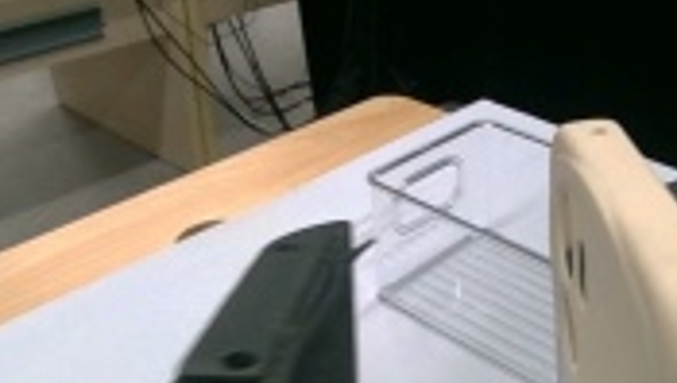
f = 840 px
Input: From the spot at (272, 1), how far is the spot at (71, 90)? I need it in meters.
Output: 0.615
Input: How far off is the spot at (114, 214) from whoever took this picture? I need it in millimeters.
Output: 580
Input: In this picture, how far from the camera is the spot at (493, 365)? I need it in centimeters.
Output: 39.7
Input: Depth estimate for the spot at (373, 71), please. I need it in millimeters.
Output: 1608
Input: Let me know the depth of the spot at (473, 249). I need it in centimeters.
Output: 41.5
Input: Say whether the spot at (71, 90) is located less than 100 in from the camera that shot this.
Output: Yes
